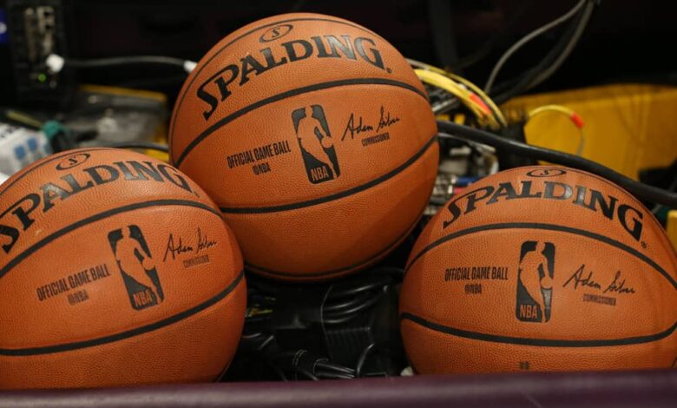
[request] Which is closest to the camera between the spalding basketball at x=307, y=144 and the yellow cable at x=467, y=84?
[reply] spalding basketball
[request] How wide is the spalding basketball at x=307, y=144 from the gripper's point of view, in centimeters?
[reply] 22.4
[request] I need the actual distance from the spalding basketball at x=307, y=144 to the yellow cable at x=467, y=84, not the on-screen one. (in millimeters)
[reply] 380
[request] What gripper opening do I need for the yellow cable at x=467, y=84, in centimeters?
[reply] 0.6
